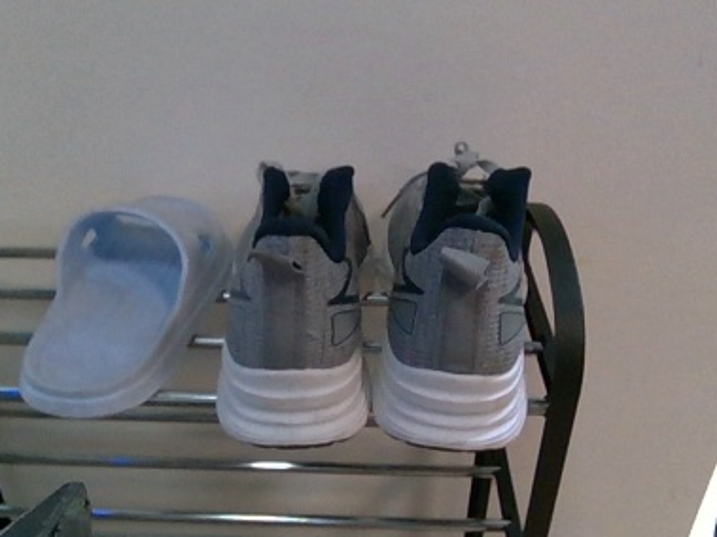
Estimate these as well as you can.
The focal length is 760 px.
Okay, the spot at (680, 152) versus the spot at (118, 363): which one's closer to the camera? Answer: the spot at (118, 363)
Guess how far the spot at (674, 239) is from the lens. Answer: 60.2 centimeters
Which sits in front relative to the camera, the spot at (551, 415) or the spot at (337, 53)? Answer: the spot at (551, 415)
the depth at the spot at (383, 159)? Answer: 57.1 centimeters
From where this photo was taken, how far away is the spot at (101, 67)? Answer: 54.3 centimeters
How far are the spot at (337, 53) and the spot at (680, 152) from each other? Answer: 26.2 centimeters
